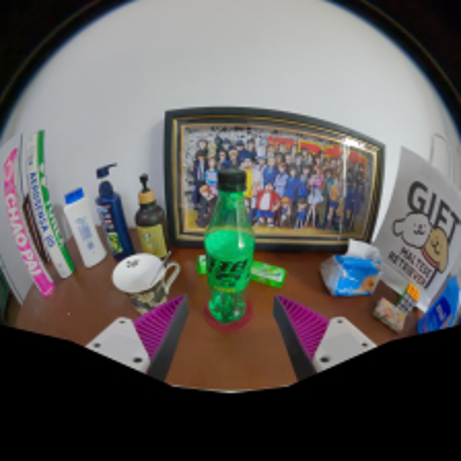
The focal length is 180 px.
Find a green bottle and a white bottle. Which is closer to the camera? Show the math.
Green bottle: at (229, 237), depth ≈ 19.4 cm
White bottle: at (85, 239), depth ≈ 34.2 cm
Compare the depths: 19.4 < 34.2
Answer: green bottle
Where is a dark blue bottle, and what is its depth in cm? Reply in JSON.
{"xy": [112, 215], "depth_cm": 34.2}
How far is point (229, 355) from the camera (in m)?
0.236
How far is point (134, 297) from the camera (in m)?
0.237
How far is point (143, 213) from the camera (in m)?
0.360
